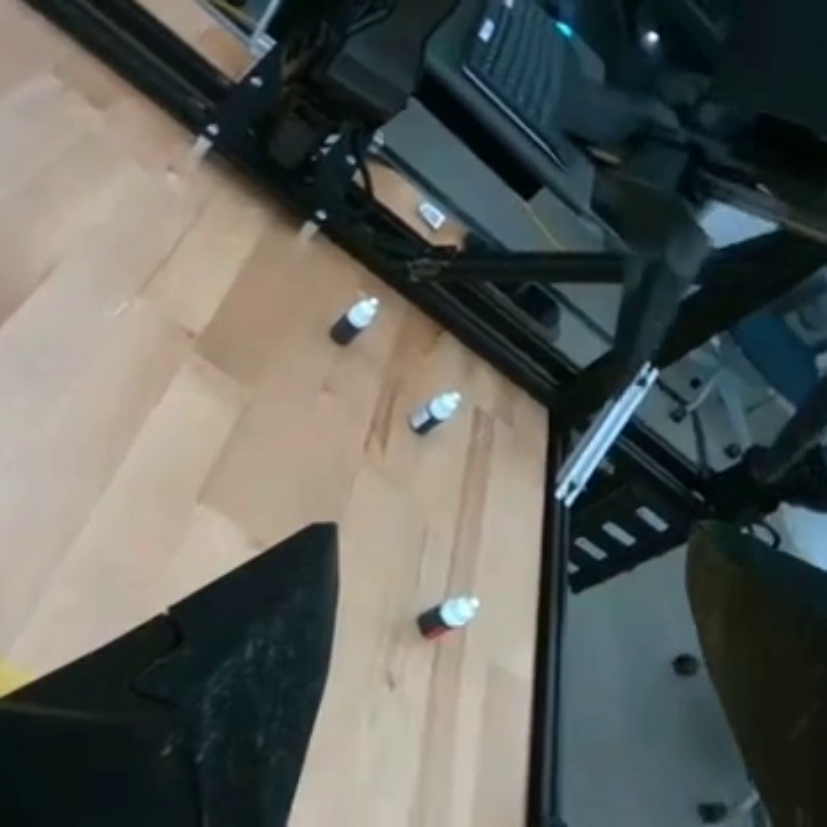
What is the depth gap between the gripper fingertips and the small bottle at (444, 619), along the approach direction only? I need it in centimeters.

Approximately 32.0 cm

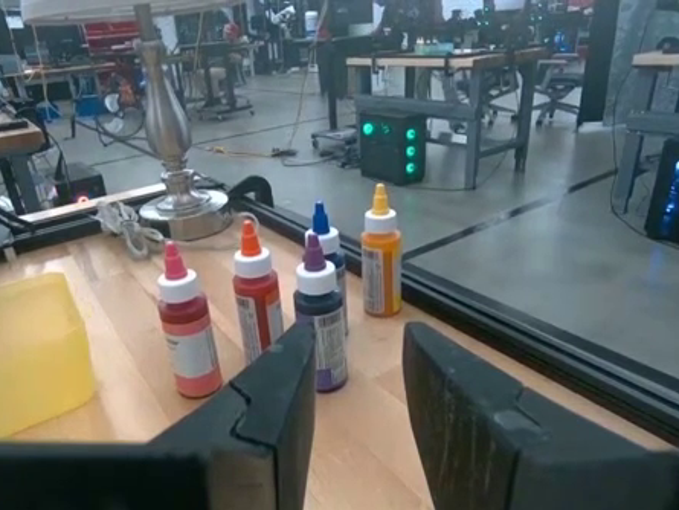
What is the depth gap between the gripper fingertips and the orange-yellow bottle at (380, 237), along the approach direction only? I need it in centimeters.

Approximately 31.5 cm

